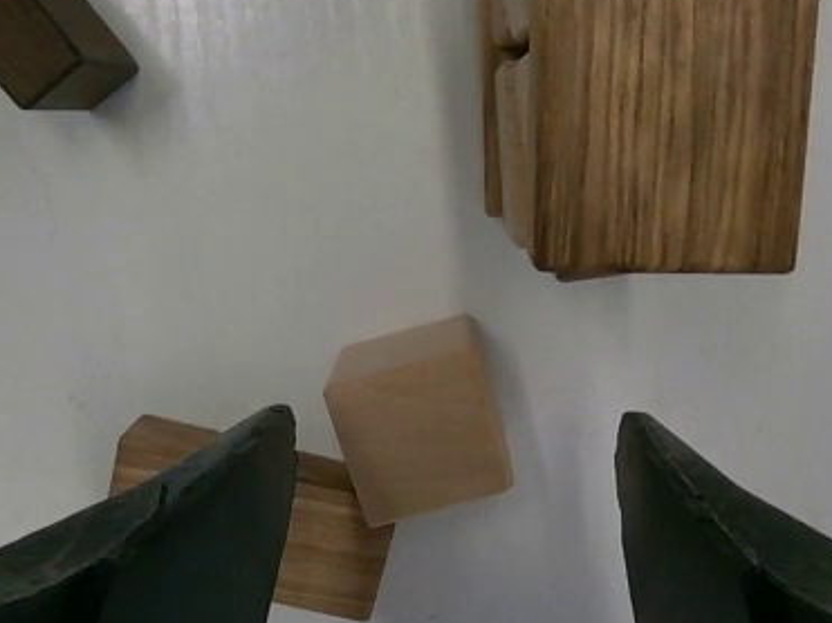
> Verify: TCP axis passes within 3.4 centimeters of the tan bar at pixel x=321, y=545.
No.
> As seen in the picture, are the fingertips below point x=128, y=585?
No.
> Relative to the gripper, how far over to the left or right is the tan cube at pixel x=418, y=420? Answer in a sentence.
The lateral move that lines the hand up with the tan cube at pixel x=418, y=420 is 0.7 centimeters left.
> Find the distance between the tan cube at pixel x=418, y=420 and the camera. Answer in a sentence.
From the lens, the tan cube at pixel x=418, y=420 is about 16.6 centimeters away.
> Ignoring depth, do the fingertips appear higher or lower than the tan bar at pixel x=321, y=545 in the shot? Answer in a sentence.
The fingertips are higher in the shot.
